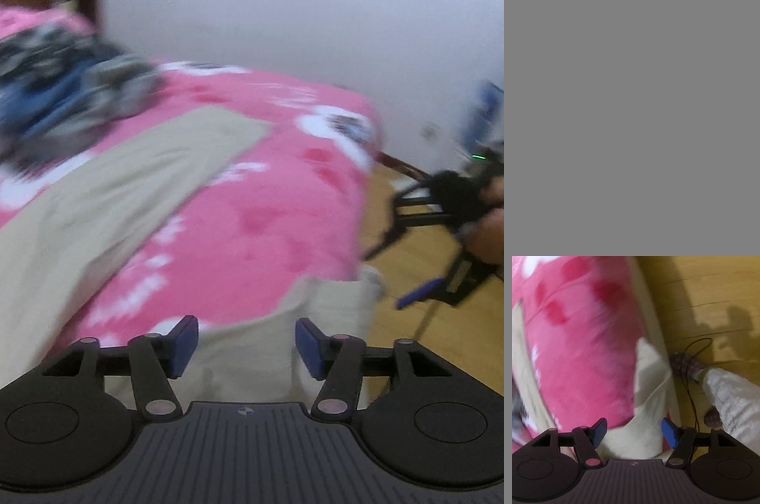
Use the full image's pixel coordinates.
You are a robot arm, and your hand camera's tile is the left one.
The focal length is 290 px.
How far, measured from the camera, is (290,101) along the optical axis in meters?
0.609

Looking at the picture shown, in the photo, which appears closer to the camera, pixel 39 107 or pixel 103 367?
pixel 103 367

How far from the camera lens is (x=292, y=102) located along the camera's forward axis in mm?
606

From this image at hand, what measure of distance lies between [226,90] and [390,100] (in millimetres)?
993

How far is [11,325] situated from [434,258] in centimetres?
132.5

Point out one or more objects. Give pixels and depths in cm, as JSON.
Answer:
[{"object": "pale wall", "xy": [323, 42], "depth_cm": 109.5}, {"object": "pink flowered blanket", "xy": [246, 209], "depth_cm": 34.8}]

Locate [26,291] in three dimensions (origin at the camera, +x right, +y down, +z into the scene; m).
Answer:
(-0.245, 0.042, 0.243)

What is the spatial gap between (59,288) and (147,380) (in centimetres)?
24.5

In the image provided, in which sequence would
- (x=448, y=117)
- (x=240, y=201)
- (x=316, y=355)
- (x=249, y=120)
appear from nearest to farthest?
(x=316, y=355)
(x=240, y=201)
(x=249, y=120)
(x=448, y=117)

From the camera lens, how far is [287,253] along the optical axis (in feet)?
1.002

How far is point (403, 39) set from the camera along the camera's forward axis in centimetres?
91.3

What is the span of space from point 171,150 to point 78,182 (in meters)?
0.153

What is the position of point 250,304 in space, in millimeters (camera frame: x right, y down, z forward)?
(-1, 49, 264)

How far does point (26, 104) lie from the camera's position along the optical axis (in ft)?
0.996

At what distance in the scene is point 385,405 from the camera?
0.058 m

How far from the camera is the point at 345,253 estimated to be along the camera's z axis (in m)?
0.314

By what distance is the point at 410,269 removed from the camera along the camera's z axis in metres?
1.003

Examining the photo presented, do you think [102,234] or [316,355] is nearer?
[316,355]
